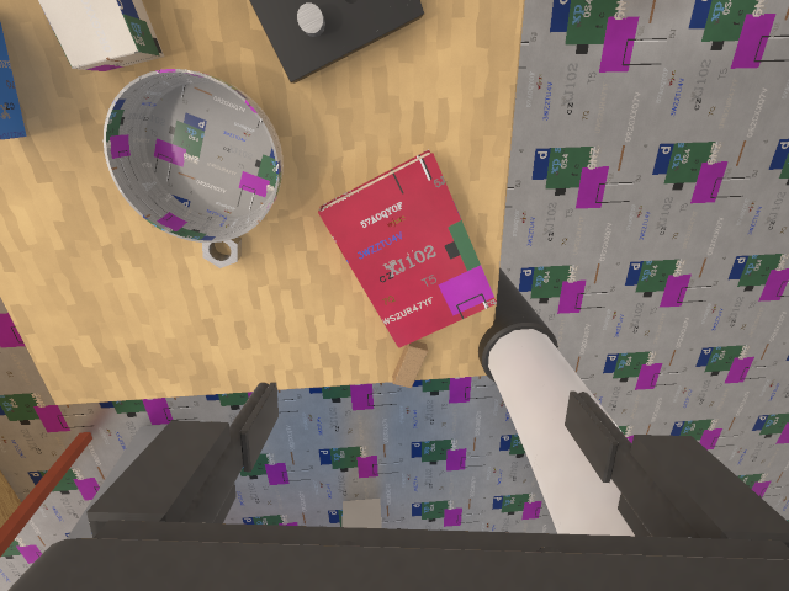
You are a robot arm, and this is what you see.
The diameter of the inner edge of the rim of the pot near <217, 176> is 12.6 centimetres.
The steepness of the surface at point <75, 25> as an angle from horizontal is 0 deg.
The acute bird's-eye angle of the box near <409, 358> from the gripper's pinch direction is 72 deg.
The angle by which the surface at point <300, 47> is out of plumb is 90 deg.
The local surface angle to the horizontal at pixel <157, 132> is 0 deg.
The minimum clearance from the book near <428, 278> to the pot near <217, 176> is 3.8 centimetres.
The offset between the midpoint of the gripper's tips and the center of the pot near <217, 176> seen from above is 15.5 centimetres.
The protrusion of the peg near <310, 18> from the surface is 2.1 centimetres.
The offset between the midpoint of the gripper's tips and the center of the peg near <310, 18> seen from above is 15.0 centimetres.
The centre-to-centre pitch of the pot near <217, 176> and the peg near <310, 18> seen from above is 13.8 centimetres.
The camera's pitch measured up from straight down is 27 deg.
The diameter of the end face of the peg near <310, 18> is 1.8 centimetres.
